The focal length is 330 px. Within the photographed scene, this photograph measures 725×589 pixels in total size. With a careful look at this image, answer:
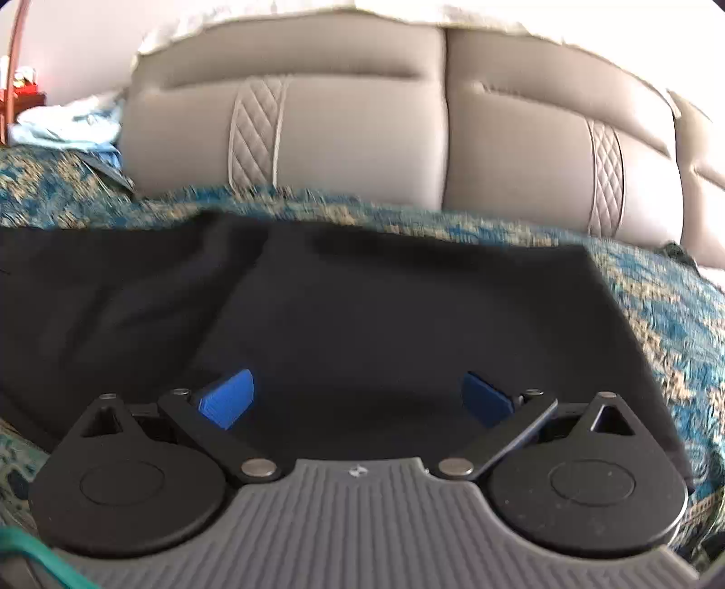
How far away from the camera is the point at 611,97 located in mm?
509

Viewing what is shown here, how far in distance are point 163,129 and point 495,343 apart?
67.9cm

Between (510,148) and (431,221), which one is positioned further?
(510,148)

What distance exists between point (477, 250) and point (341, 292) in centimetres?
11.2

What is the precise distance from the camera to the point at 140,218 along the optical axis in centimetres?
41.0

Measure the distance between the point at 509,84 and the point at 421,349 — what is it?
620mm

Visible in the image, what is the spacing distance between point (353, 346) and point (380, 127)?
1.530 ft

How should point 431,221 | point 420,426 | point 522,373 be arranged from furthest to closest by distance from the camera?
point 431,221, point 522,373, point 420,426

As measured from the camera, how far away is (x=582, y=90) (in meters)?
0.515

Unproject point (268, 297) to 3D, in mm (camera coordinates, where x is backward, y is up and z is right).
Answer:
(-219, -8, -59)

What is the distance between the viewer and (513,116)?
0.537 meters

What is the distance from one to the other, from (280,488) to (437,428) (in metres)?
0.123

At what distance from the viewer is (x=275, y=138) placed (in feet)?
1.753

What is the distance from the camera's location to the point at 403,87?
21.56 inches

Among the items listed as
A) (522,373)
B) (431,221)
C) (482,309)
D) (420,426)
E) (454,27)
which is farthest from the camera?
(454,27)

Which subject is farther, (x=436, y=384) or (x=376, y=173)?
(x=376, y=173)

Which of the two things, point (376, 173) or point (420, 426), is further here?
point (376, 173)

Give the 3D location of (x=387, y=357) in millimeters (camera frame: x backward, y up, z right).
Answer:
(-192, -41, 17)

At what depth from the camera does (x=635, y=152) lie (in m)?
0.520

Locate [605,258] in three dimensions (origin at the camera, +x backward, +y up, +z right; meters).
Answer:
(-0.345, 0.034, 0.314)

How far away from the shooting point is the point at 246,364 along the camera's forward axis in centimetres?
18.0

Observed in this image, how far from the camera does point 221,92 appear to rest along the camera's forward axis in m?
0.532

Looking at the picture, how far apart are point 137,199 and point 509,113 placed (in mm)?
742
